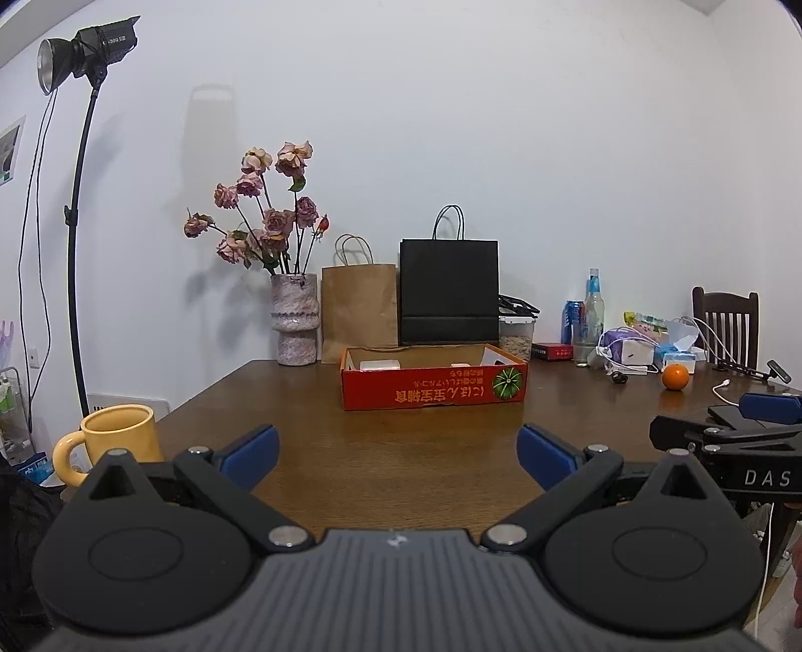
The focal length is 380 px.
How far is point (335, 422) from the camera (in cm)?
56.7
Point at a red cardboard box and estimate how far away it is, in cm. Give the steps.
Position in the image: (427, 379)
Endpoints: (341, 379), (527, 374)
Size in the image = √((527 - 341)² + (379 - 374)²) = 186 px
Actual size ≈ 32.8 cm
Depth = focal length · actual size / size in the image = 380 · 32.8 / 186 = 67.0 cm
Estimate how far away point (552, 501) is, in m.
0.07
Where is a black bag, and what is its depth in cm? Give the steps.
Position in the image: (449, 279)
Endpoints: (400, 274), (498, 274)
Size in the image = 498 - 400 = 98 px
Actual size ≈ 25.8 cm
Depth = focal length · actual size / size in the image = 380 · 25.8 / 98 = 100.0 cm
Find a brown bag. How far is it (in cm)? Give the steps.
Position in the image: (357, 295)
Endpoints: (321, 298), (396, 297)
Size in the image = √((396 - 321)² + (298 - 297)²) = 75 px
Actual size ≈ 21.0 cm
Depth = focal length · actual size / size in the image = 380 · 21.0 / 75 = 106.4 cm
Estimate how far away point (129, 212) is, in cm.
99.8
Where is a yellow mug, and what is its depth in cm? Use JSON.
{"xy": [140, 438], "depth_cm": 32.4}
